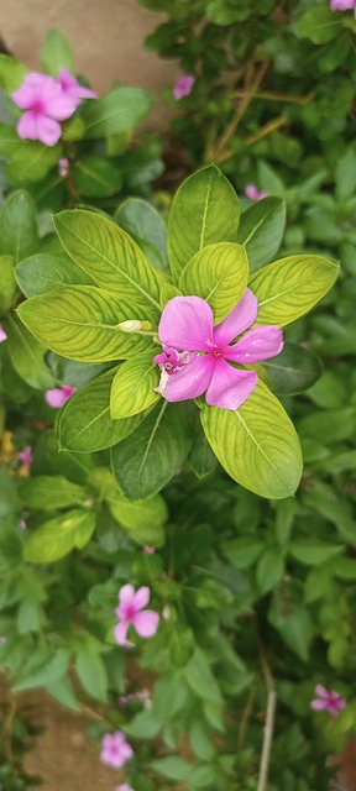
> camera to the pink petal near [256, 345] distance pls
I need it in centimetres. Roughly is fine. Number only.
41
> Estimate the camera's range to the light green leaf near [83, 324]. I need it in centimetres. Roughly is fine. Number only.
43
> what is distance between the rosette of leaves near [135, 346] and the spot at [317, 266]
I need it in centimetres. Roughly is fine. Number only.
8
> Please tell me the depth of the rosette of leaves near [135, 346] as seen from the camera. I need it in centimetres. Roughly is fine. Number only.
45
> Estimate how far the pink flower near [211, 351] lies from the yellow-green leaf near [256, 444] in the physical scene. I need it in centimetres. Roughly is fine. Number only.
5
